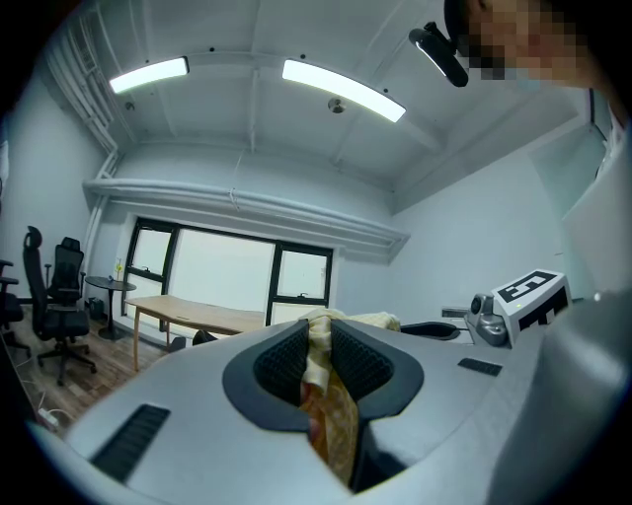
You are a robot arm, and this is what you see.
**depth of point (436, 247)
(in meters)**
It's roughly 1.844 meters from the lens.

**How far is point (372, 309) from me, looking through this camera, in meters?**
It's roughly 2.446 meters from the lens.

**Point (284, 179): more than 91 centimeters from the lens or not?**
Yep

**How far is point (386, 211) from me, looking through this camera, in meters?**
2.807 meters from the camera.

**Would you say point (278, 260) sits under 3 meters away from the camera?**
Yep

